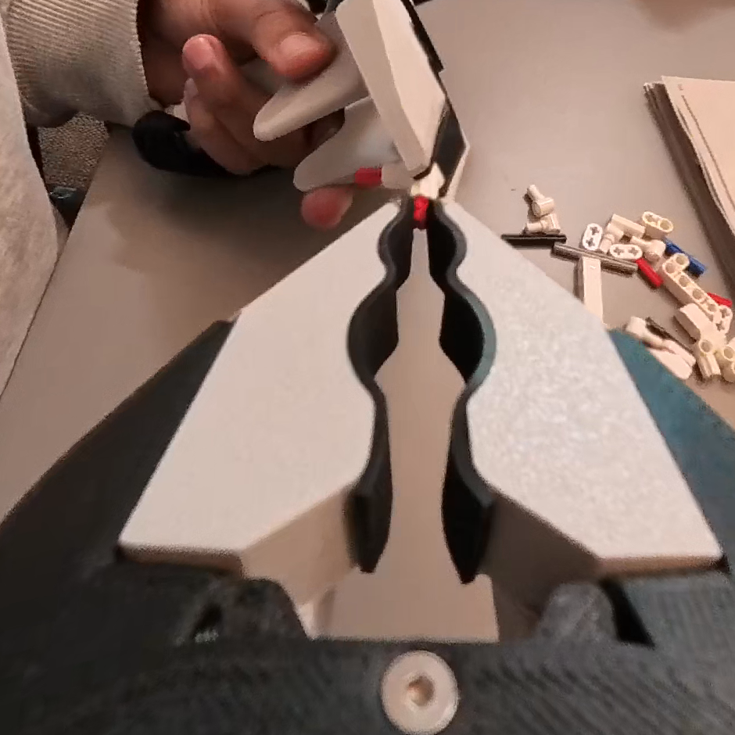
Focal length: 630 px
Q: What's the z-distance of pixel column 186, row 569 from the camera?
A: 6.9 centimetres
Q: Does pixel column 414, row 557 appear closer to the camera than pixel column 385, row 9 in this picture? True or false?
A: false
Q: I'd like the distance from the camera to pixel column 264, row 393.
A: 8.6 centimetres
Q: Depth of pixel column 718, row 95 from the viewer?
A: 31.0 centimetres
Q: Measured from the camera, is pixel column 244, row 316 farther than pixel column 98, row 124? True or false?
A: false
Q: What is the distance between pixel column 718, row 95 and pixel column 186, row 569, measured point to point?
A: 36.1 centimetres
